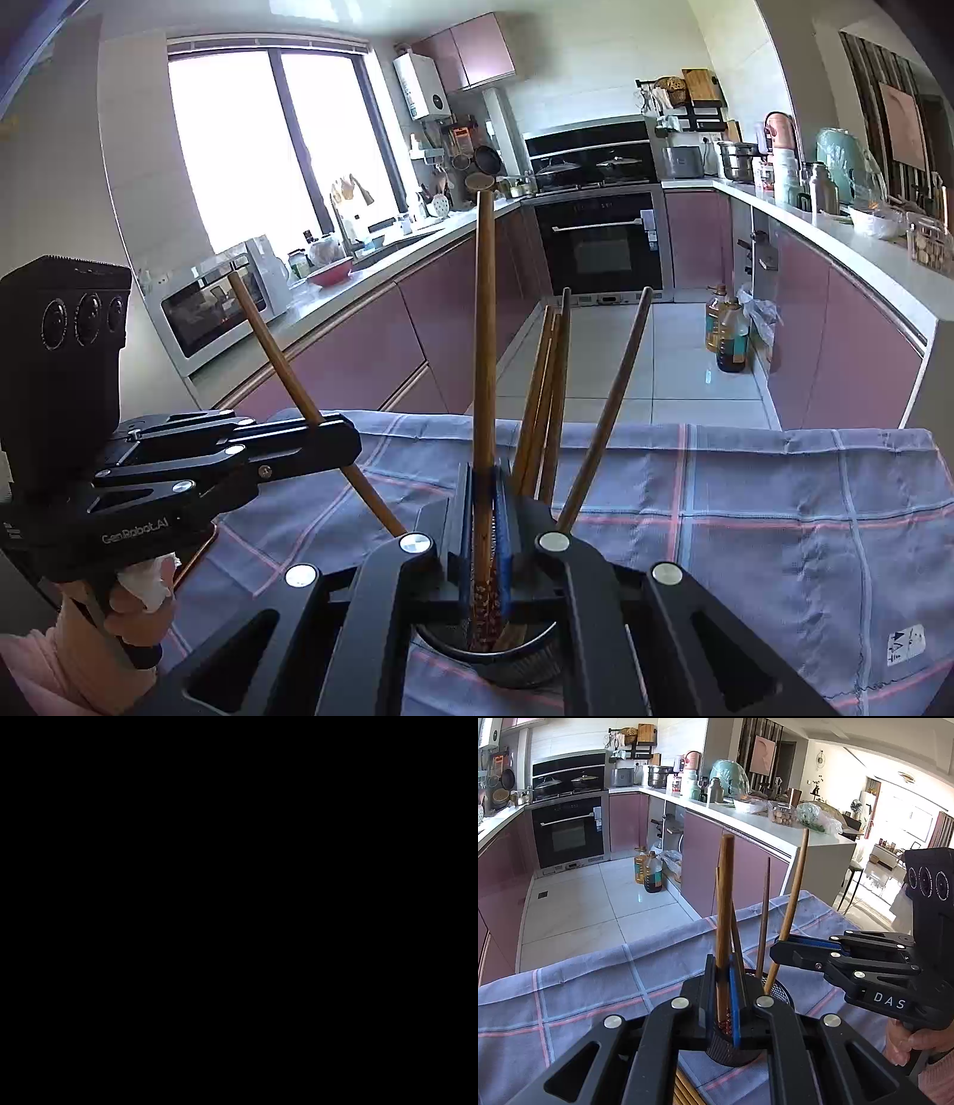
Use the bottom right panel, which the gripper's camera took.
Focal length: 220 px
I want to know how far point [674, 818] is from point [805, 787]. In feet, please.
=> 11.9
Given point [882, 838] and point [838, 952], return the one closer to the camera.
=> point [838, 952]
Camera distance of point [750, 845] in feet?
=> 2.8
Work out how far point [674, 818] is from the camera's viewpoint. In feet, please.
=> 5.0
distance camera point [655, 1042]
In feet, please.
=> 0.2
Along the viewing direction, how far away is point [805, 787] in feet?
=> 12.3
What's the depth of point [626, 848] in this frame in feet?
=> 7.1
